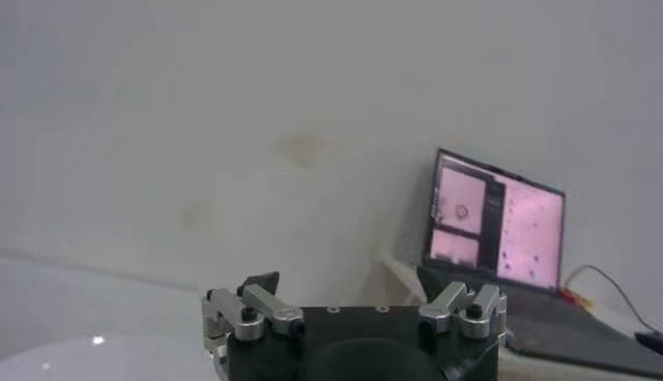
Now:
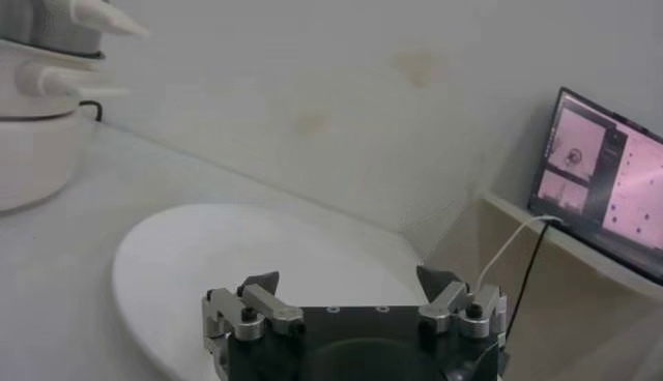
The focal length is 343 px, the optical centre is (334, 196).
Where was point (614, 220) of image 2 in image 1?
[507, 266]
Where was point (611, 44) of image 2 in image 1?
[476, 104]
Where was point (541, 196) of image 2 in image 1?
[433, 256]
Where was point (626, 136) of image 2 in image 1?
[504, 185]
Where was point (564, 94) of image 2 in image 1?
[442, 155]
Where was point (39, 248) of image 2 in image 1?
out of view
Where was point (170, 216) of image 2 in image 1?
out of view
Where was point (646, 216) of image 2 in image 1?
[536, 258]
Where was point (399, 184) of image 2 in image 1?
[297, 260]
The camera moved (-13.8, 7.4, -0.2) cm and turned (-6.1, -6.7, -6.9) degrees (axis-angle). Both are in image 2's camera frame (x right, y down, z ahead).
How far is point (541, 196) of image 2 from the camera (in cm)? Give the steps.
In image 1: (433, 256)
Lens distortion: small
Corrected for the turn = (433, 256) rotated by (6.1, 6.7, 6.9) degrees = (470, 235)
Shift in x = 470 - 541 = -71 px
Pixels from centre = 470 - 334 = 136 px
Depth = (focal length * move right - pixels from centre * move ahead) / shift = (343 * (-13.8) - 136 * (-0.2)) / (-71) = (-4733.4 - (-27.2)) / (-71) = -4706.2 / (-71) = 66.3 cm
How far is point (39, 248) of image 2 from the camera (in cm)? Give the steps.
In image 1: out of view, so can't triangulate
Estimated depth ~ 27.9 cm
